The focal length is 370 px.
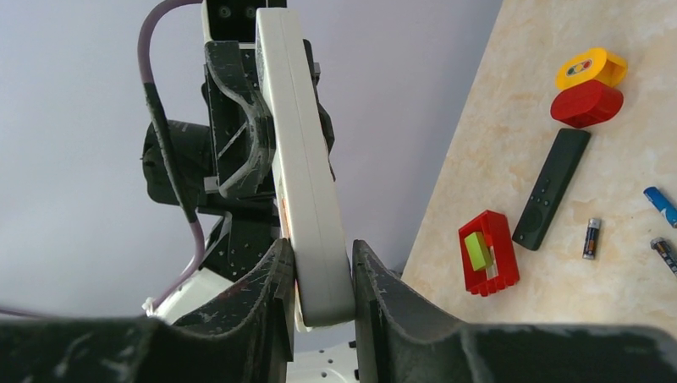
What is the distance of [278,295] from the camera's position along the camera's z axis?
0.089m

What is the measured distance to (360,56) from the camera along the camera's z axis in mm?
693

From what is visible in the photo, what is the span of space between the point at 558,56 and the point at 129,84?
669 mm

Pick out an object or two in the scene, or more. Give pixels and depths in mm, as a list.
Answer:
- black remote [552,189]: 430 mm
- bench [569,92]: 420 mm
- white remote [308,185]: 140 mm

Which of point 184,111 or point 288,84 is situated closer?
point 288,84

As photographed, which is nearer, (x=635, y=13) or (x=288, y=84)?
(x=288, y=84)

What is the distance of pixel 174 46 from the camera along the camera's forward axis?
62.4 cm

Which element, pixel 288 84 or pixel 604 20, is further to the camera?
pixel 604 20

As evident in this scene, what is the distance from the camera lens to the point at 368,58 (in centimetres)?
69.7

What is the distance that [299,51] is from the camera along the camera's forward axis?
0.166 m

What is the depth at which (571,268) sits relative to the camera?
1.291 ft

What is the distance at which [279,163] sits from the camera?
145mm

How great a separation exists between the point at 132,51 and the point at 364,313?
2.229 feet

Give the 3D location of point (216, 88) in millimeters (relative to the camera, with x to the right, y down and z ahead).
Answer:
(-76, -64, 228)

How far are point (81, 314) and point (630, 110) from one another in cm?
91.6

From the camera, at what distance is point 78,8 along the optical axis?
584 millimetres

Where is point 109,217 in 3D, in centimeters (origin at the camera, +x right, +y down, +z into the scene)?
(-42.1, 4.8, 66.3)

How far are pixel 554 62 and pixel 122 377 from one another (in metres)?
0.597
